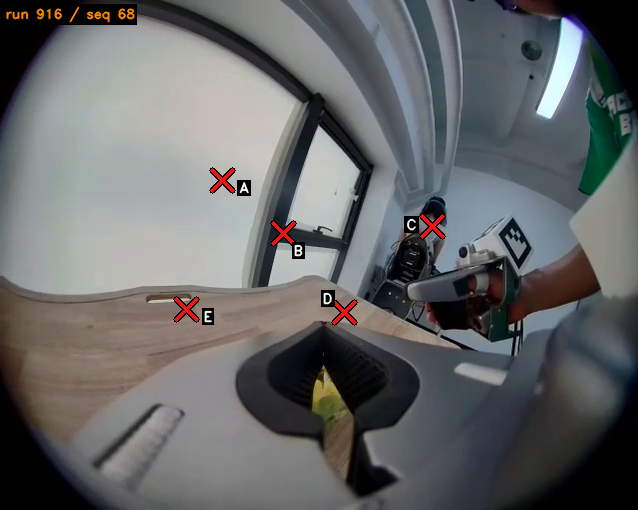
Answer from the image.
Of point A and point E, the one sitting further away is point A.
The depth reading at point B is 91 cm.
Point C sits 108 cm from the camera.
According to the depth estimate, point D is 54 cm from the camera.
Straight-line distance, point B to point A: 45 cm.
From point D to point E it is 50 cm.
